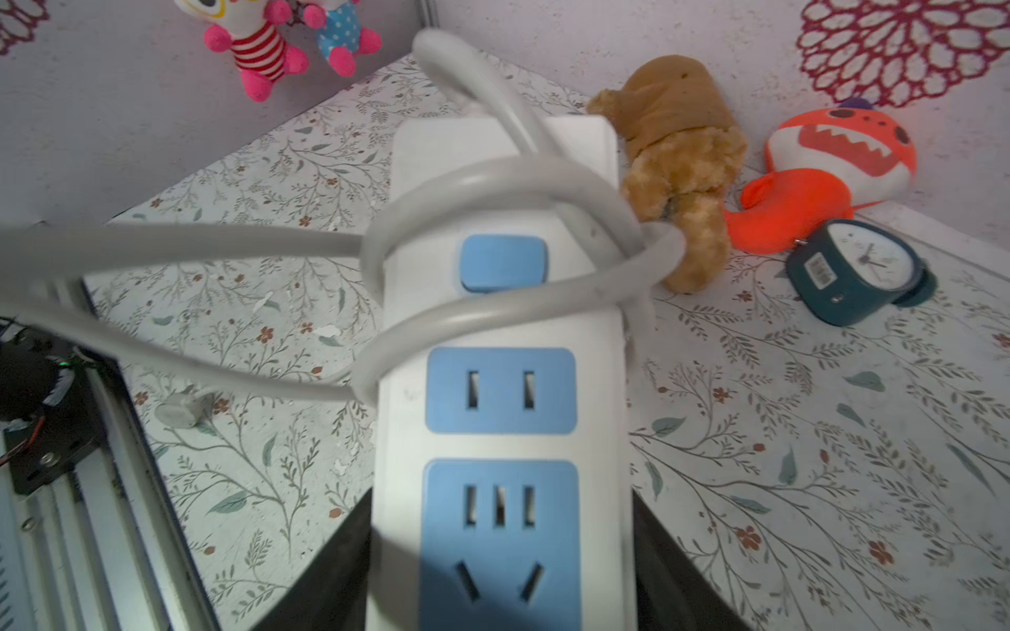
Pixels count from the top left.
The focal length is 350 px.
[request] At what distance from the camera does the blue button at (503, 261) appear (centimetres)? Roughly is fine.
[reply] 8 cm or so.
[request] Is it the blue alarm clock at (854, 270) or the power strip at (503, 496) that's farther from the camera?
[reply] the blue alarm clock
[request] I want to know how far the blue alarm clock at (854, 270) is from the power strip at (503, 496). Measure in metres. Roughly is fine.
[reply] Somewhere around 0.41 m.
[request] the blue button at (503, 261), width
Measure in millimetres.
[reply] It's about 12 mm across.
